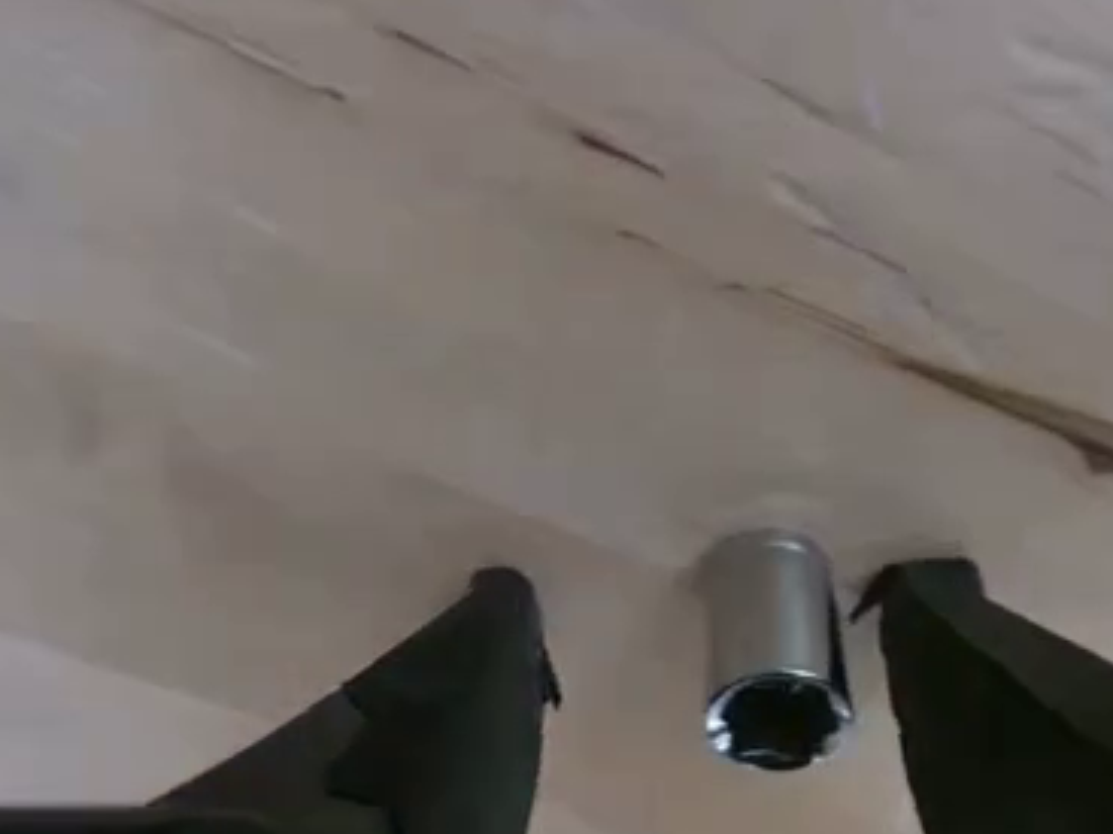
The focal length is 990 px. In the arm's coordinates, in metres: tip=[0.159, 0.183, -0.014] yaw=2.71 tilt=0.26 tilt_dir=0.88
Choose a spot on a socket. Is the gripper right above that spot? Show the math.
Socket: pixel (774, 653)
Where the gripper would land: (728, 599)
Error right in the image ≈ 0.003 m
Error up in the image ≈ 0.010 m (measured in the arm's xy plane; from this camera angle, the point appears below the landing spot)
Image right, in the arm's axes = (cos(yaw), sin(yaw)) = (cos(2.71), sin(2.71)) = (-0.908, 0.418)
Image up, in the arm's axes = (-sin(yaw), cos(yaw)) = (-0.418, -0.908)
Move = error right × image right + error up × image up = 0.003 × (-0.908, 0.418) + 0.010 × (-0.418, -0.908) = (-0.007, -0.008) m
Target = tip + move = (0.159, 0.183) + (-0.007, -0.008) = (0.152, 0.175) m
Distance to move = √((-0.007)² + (-0.008)²) = 0.011 m
Lined up (within 0.02 m)? 0.011 < 0.02, so yes
